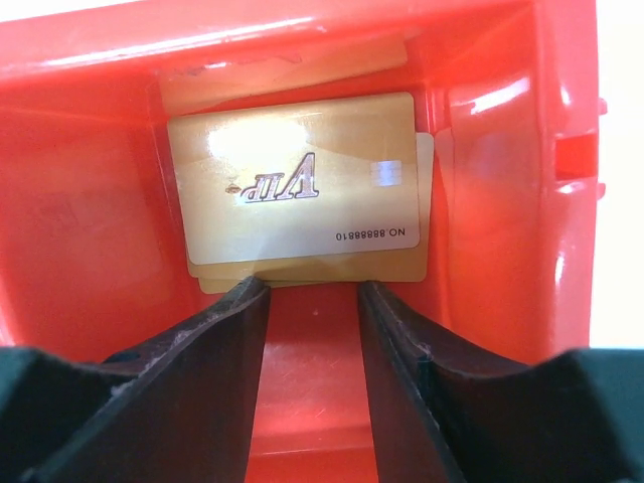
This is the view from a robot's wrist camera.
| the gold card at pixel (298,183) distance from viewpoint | 0.13 m. |
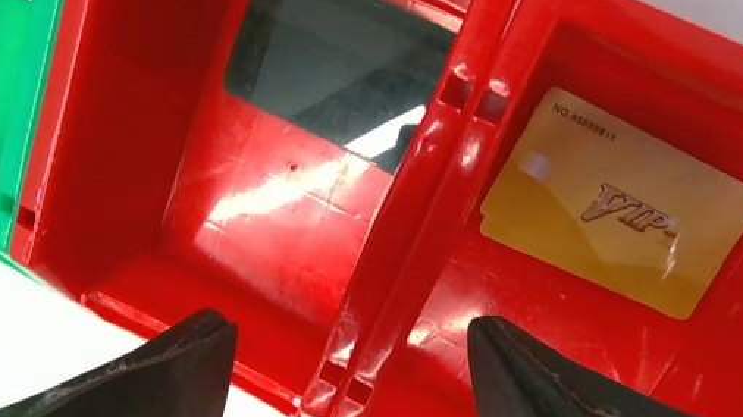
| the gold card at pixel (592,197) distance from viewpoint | 0.21 m. |
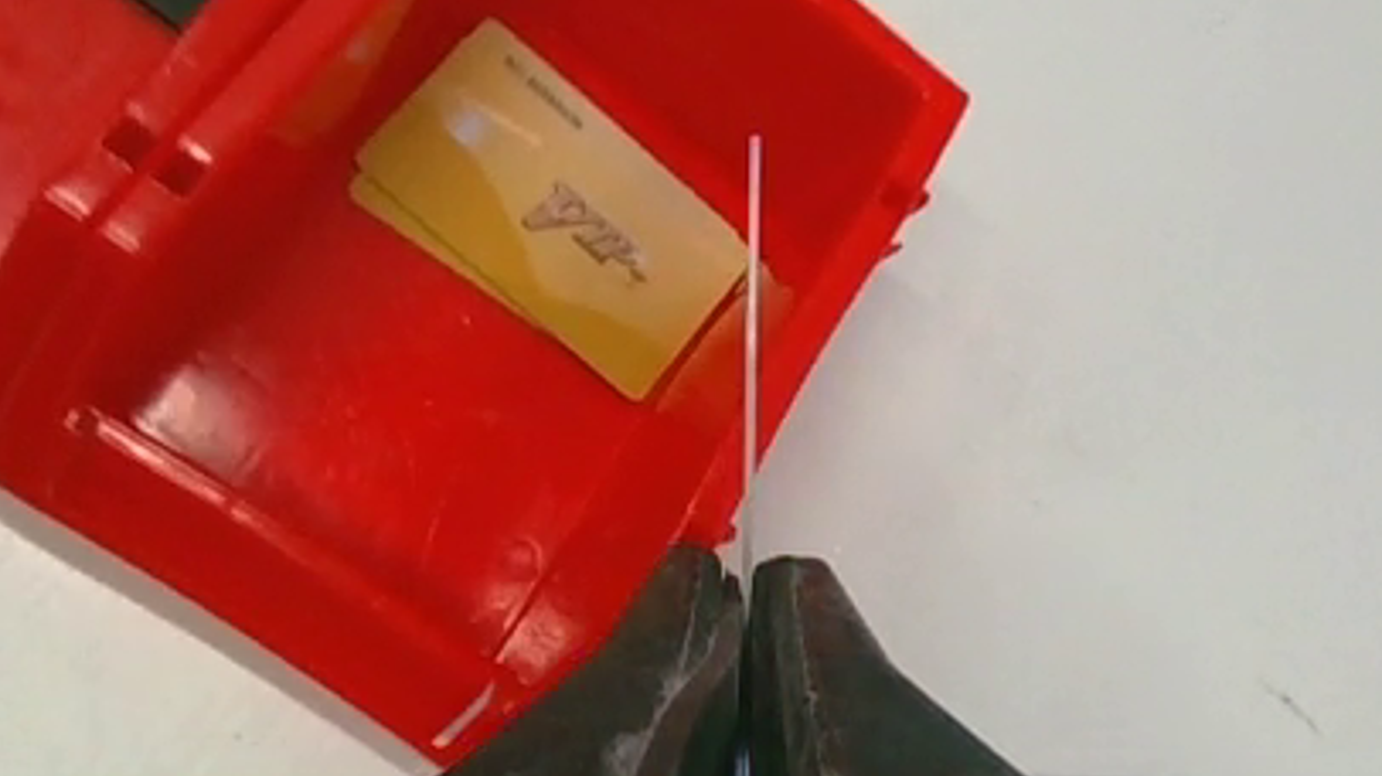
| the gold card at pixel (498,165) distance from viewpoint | 0.33 m. |
